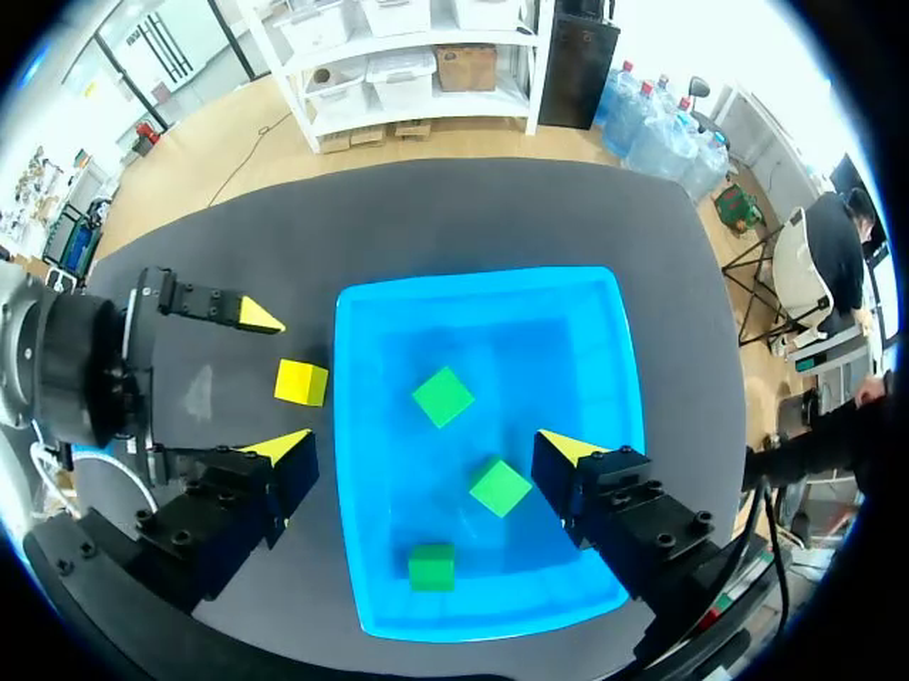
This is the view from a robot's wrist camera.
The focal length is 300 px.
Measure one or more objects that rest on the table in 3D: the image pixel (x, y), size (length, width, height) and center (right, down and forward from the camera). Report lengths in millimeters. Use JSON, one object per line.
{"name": "yellow cube", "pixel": [303, 383], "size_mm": [34, 30, 30], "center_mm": [-115, 35, 211]}

